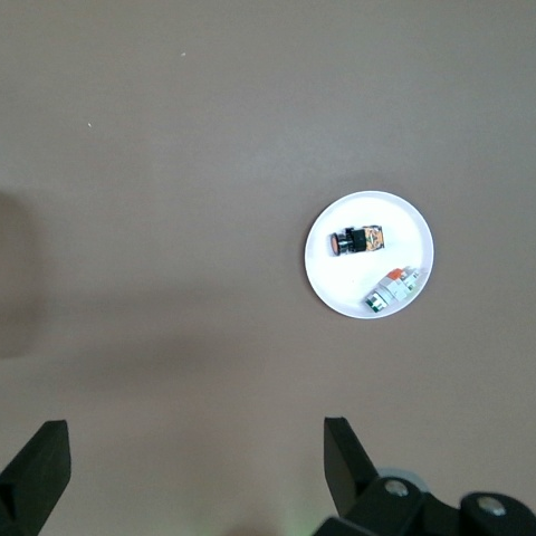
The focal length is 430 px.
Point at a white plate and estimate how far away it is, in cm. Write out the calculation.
Pixel: (342, 279)
Edge pixels: (340, 311), (398, 197)
Apparent size = √((398 - 340)² + (311 - 197)²) = 128 px
True size ≈ 18.4 cm
Distance = focal length × true size / apparent size = 430 × 18.4 / 128 = 61.8 cm
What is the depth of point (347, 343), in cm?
65.5
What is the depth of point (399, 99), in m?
0.610
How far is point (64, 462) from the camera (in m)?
0.147
